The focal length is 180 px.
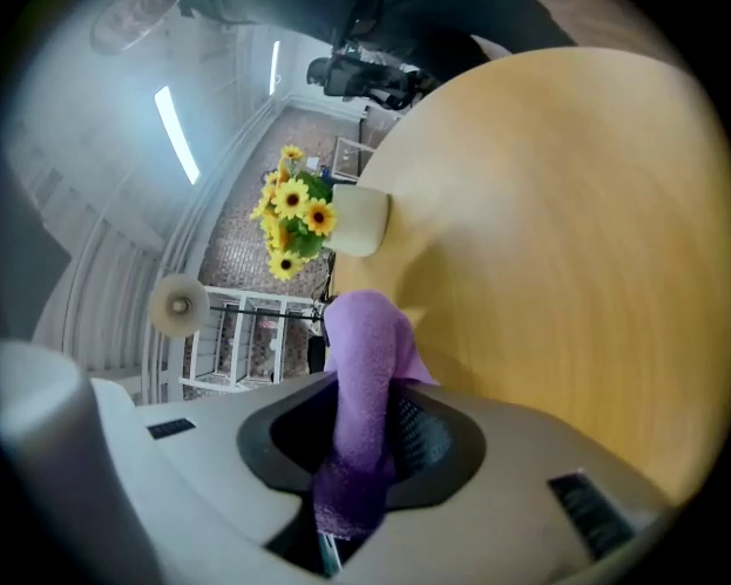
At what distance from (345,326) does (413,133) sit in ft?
0.824

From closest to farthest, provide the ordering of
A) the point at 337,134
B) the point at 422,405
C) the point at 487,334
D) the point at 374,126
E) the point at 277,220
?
the point at 422,405
the point at 487,334
the point at 277,220
the point at 374,126
the point at 337,134

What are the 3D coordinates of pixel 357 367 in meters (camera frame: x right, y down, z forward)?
(-0.004, 0.038, 0.086)

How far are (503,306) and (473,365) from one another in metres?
0.040

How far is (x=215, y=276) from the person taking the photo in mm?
2077

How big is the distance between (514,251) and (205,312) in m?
0.553

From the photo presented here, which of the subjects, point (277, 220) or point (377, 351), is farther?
point (277, 220)

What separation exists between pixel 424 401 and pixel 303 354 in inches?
98.58

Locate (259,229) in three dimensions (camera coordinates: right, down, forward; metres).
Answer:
(-1.666, -0.993, 2.445)

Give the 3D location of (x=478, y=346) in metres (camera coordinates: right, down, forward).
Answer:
(0.068, 0.033, 0.095)

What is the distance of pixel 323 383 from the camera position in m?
0.083

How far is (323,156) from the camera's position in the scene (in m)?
3.166

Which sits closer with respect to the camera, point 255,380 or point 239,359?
point 239,359

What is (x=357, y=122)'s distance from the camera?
12.665ft

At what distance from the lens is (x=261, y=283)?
7.564 ft

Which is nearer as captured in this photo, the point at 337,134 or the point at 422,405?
the point at 422,405

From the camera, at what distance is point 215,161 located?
1868mm

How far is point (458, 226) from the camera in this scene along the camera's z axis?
0.385ft

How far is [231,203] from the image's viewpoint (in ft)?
7.690

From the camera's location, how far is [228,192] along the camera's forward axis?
7.470 ft

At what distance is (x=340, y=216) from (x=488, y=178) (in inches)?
6.63

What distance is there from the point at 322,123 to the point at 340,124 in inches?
20.54

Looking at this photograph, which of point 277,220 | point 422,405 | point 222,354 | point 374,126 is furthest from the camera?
point 374,126
